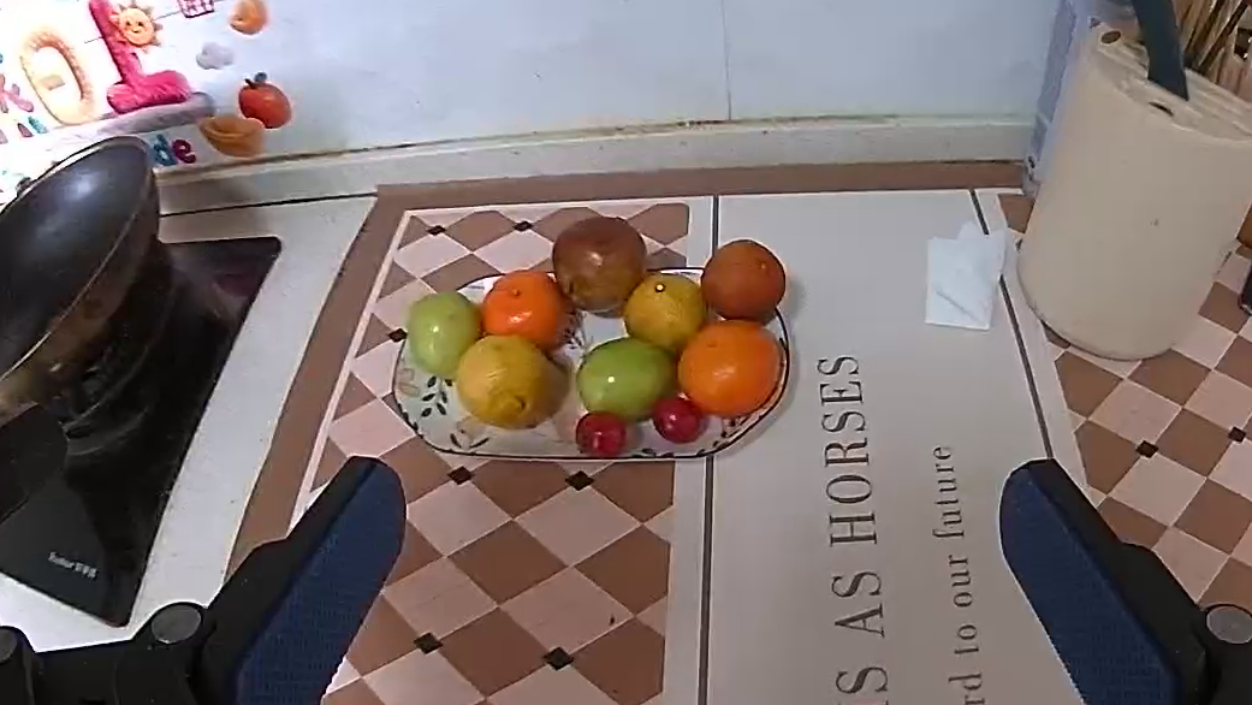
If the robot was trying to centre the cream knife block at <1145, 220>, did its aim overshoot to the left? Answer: yes
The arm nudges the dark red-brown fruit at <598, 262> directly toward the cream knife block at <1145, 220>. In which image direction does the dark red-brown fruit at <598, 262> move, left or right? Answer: right
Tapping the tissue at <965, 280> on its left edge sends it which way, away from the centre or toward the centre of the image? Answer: away from the centre
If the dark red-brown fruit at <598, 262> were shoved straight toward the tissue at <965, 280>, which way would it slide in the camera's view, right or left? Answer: right
